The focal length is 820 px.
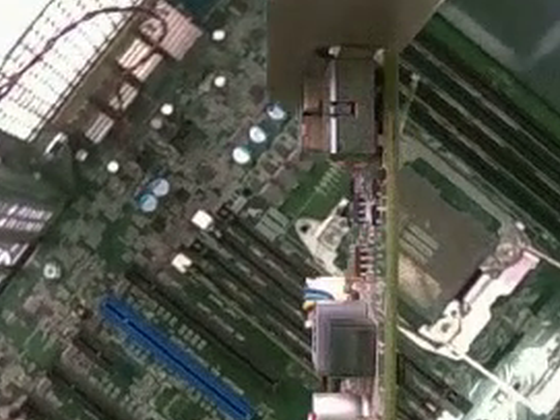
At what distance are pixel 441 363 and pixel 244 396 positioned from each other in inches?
3.78

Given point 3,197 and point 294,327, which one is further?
point 294,327

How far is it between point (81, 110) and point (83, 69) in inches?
1.15

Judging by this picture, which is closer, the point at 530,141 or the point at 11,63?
the point at 11,63

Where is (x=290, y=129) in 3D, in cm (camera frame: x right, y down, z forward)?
(0.5, -3.8, 39.7)

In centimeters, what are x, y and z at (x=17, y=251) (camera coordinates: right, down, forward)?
(-12.1, 1.9, 37.5)

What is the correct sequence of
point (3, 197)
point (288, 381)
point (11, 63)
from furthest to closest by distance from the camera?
point (288, 381), point (3, 197), point (11, 63)

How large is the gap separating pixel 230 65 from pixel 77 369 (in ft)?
0.54

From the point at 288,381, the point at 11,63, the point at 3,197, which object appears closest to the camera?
the point at 11,63

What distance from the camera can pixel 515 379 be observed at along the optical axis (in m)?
0.39

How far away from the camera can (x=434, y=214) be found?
1.286ft

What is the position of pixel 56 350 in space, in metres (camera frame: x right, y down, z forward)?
(-0.108, 0.068, 0.390)

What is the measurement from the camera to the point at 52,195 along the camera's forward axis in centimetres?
37.3

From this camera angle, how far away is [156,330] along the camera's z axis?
0.39 meters

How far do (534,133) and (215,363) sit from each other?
0.19 m

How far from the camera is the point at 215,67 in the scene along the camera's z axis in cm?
39.9

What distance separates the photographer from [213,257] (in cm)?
38.9

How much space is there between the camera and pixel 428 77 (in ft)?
1.30

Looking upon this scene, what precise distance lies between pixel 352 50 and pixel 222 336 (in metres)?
0.28

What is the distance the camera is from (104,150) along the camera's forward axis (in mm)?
394

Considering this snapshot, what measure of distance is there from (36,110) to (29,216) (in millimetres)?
46

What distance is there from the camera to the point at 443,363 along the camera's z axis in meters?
0.39
